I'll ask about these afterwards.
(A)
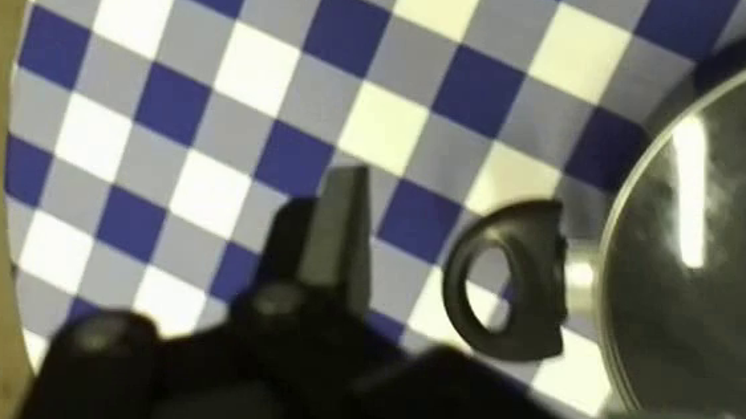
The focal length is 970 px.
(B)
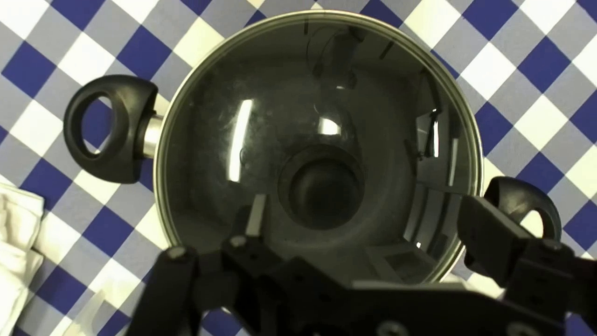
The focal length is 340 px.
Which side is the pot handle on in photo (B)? Left.
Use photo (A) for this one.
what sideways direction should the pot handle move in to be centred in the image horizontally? Left.
